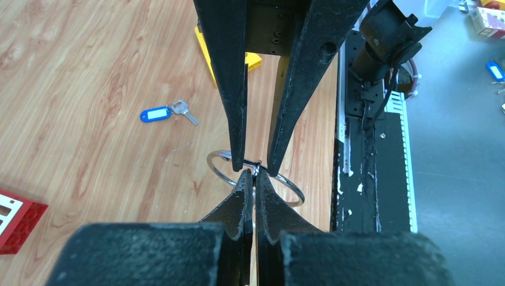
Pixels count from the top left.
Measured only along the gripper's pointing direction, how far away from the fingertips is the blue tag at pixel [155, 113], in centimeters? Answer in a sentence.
The approach-axis offset between the TCP and the blue tag at pixel [155, 113] is 21.3 centimeters.
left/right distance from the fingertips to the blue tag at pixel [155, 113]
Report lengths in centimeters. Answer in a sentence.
Measured sideways from the fingers, the position of the blue tag at pixel [155, 113] is 16.0 centimeters to the left.
